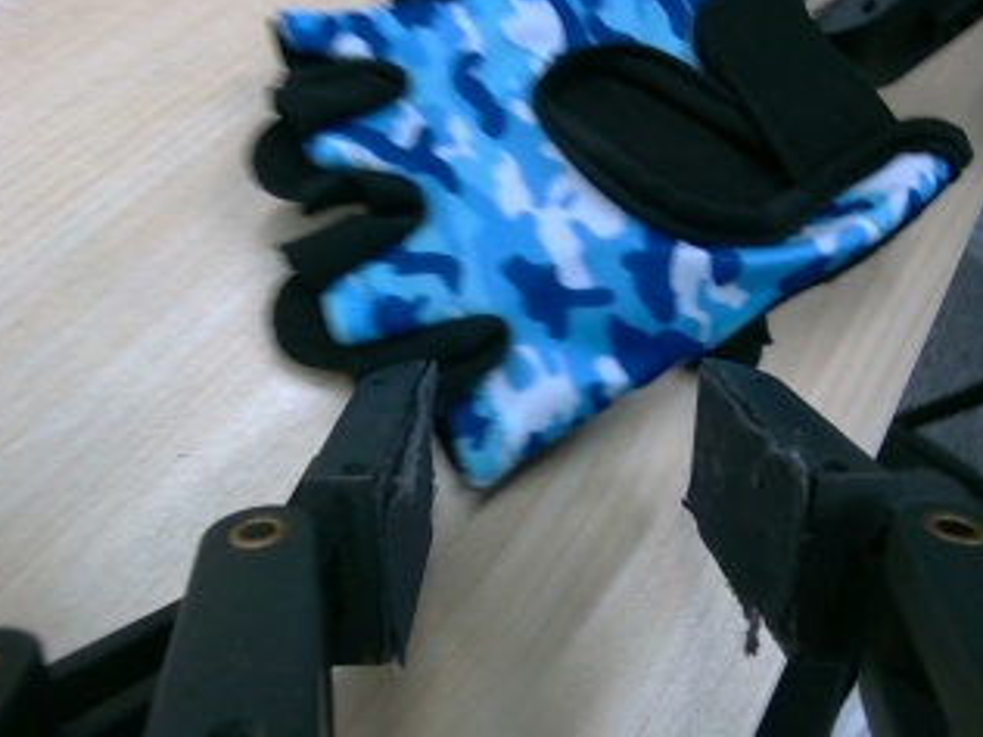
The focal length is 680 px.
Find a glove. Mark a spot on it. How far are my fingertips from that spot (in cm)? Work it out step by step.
Where the fingertips would meet: pixel (571, 409), depth ≈ 11.4 cm
Glove: pixel (611, 194), depth ≈ 11.5 cm
Forward = object depth - fingertip depth = 11.5 - 11.4 = 0.1 cm
Right of the fingertips ≈ 0.7 cm
Down from the fingertips ≈ -3.6 cm
Distance = √(forward² + right² + down²) = √(0.1² + 0.7² + (-3.6)²) = 3.7 cm
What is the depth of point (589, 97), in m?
0.128
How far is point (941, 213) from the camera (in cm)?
16.5
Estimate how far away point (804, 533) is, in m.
0.069
